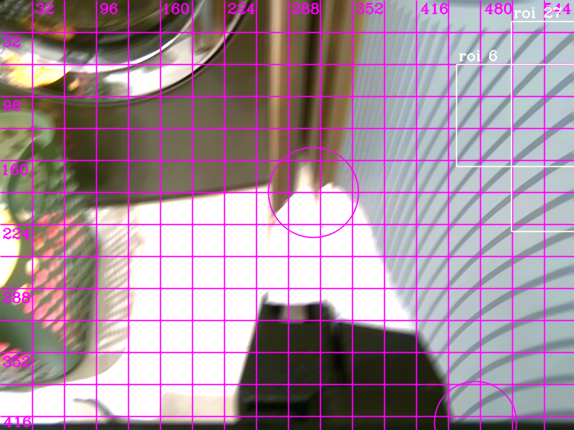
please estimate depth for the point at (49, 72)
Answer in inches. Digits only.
24.6
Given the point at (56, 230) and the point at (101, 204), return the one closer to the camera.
point at (56, 230)
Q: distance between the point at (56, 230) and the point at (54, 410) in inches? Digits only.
11.9
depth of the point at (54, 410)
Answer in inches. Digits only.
24.7
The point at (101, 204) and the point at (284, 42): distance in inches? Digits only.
31.7
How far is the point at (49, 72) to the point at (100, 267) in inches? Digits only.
15.4
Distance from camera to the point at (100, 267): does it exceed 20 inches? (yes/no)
yes
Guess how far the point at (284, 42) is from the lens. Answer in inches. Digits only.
9.4
